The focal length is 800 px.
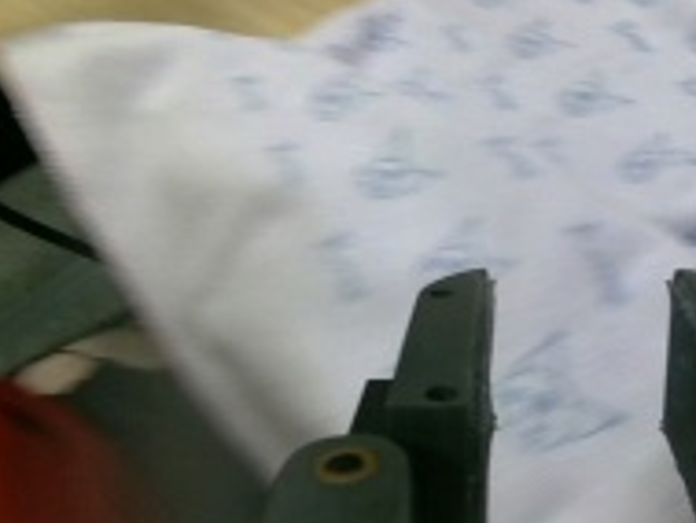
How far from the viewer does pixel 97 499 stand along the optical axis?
0.305m

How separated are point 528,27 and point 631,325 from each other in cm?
19.6

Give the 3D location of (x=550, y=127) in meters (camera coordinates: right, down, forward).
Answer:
(0.080, -0.053, 0.309)

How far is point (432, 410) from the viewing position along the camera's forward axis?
7.6 cm

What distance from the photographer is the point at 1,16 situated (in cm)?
57.8

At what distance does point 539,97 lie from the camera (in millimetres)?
325

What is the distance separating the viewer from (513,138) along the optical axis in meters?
0.312

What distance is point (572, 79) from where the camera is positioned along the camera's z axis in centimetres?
32.6

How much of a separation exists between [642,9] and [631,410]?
0.733 feet

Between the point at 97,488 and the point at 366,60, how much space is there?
219mm

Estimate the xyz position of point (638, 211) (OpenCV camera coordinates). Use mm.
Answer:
(98, -17, 257)

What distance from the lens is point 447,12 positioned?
15.68 inches

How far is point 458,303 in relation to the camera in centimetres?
10.3

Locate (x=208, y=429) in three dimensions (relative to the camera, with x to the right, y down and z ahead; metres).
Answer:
(-0.050, 0.063, 0.315)

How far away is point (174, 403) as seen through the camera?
1.104 ft

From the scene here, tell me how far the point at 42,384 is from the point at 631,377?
0.909 feet
